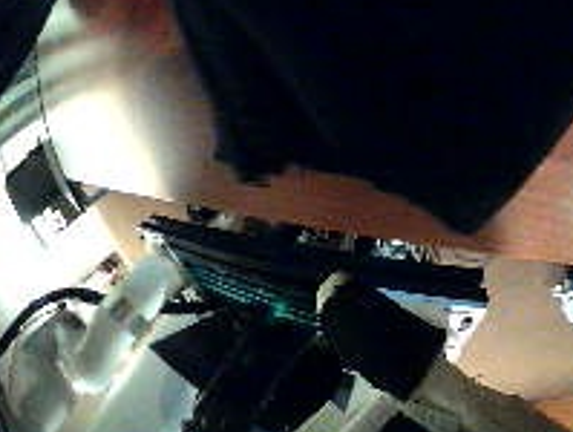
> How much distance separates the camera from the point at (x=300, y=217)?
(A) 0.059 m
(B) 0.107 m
B
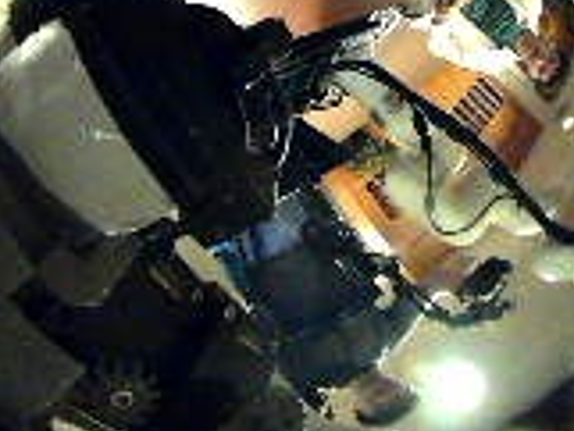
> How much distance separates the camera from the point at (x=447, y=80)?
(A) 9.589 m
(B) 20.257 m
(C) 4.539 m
C
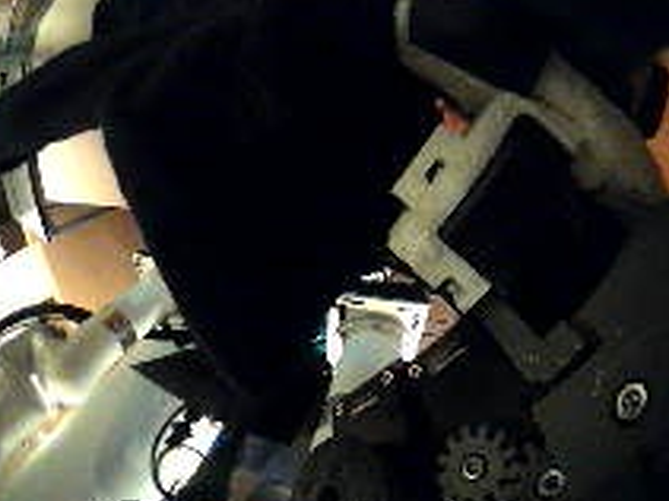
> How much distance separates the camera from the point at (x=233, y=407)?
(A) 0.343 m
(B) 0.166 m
A
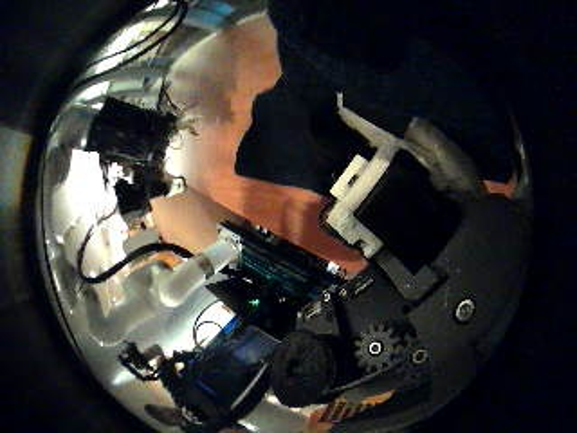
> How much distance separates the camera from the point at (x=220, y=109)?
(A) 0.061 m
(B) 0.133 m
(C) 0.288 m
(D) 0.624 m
C
